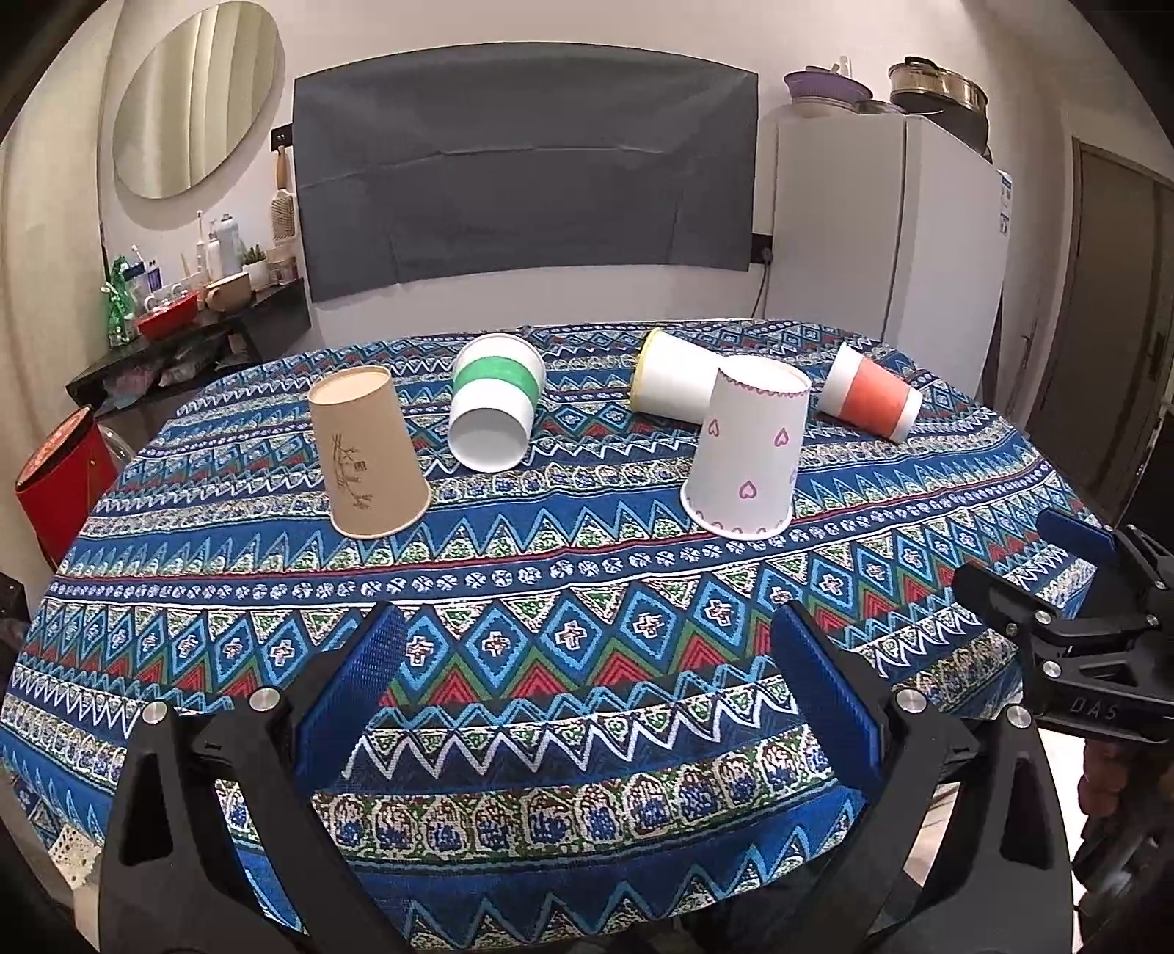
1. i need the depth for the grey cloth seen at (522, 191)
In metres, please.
0.885m, roughly.
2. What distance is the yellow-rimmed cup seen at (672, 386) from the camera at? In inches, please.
Close to 13.0in.
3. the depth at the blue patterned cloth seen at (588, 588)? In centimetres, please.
It's about 22.3cm away.
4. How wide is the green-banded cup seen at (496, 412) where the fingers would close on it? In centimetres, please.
Something like 5.7cm.
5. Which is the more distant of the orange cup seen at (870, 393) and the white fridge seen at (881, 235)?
The white fridge sits farther back.
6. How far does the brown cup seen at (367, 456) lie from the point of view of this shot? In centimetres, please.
22.5cm, roughly.
